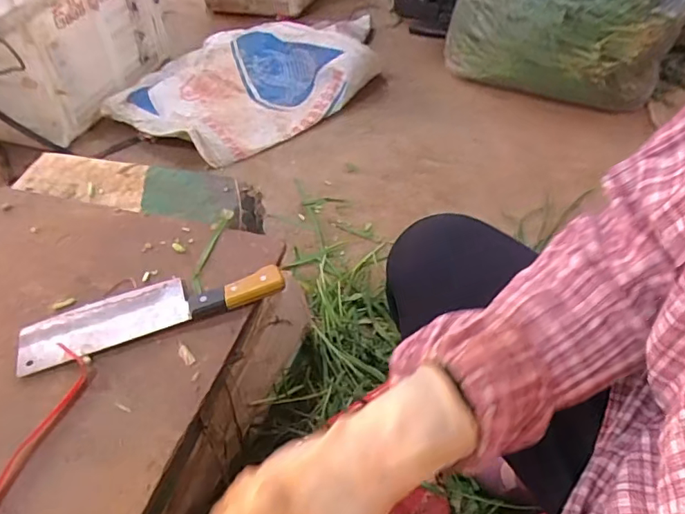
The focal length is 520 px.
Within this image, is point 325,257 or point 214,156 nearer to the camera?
point 325,257

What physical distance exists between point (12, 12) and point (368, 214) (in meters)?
0.89

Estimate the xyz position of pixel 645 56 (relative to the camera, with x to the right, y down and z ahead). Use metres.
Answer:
(0.680, -0.436, 1.272)

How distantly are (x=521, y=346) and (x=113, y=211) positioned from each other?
52.2 cm

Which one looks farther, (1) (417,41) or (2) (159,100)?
(1) (417,41)

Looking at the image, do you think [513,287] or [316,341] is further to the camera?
[316,341]

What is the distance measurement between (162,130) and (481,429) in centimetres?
126.3

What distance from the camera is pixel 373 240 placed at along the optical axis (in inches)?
44.87

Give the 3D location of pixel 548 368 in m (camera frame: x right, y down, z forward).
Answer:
(0.128, 0.072, 0.321)

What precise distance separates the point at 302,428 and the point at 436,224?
1.245 ft

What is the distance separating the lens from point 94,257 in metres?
0.58

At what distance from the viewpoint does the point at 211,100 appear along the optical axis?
4.658ft

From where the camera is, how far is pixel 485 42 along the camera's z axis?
4.585 feet

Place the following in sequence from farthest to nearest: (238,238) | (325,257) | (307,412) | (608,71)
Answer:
(608,71) > (325,257) > (307,412) > (238,238)

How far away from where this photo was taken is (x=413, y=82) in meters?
1.51

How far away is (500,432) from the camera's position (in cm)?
30.1

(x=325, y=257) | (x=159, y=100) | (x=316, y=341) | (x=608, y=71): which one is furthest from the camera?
(x=159, y=100)

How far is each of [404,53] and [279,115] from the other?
0.43 meters

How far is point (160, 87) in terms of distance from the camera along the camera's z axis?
1.46 m

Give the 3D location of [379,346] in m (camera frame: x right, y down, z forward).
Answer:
(0.065, 0.163, 0.901)

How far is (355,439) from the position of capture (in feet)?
0.97

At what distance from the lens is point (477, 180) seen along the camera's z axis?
123.1 cm

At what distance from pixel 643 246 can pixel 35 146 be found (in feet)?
4.95
